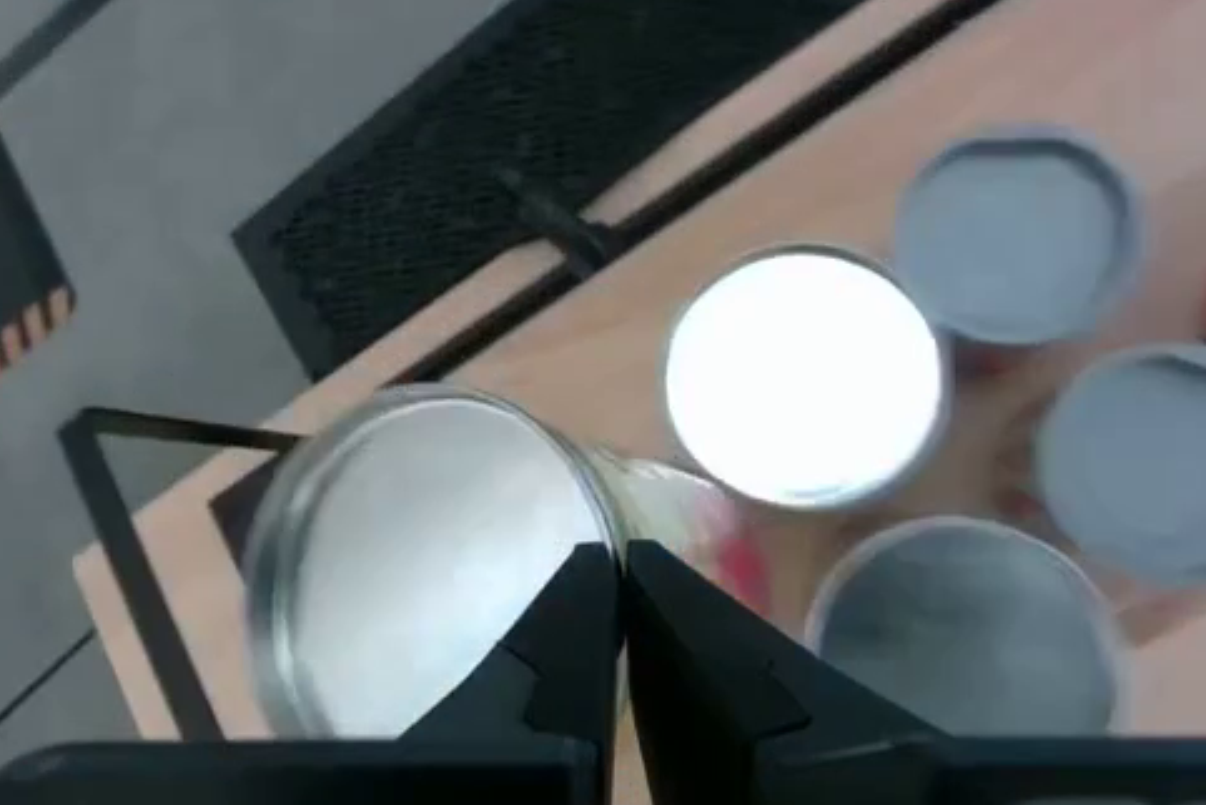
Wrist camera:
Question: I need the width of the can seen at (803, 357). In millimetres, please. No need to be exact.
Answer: 67 mm

